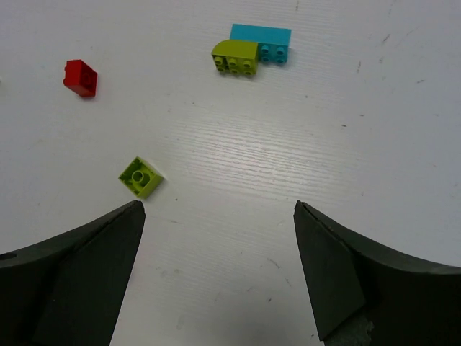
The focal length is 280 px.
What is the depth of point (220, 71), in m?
0.326
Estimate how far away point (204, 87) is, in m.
0.328
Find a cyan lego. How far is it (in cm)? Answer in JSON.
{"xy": [272, 40], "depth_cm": 29.2}
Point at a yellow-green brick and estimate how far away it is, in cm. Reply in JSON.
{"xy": [234, 57], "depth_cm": 29.7}
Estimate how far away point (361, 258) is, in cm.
7.9
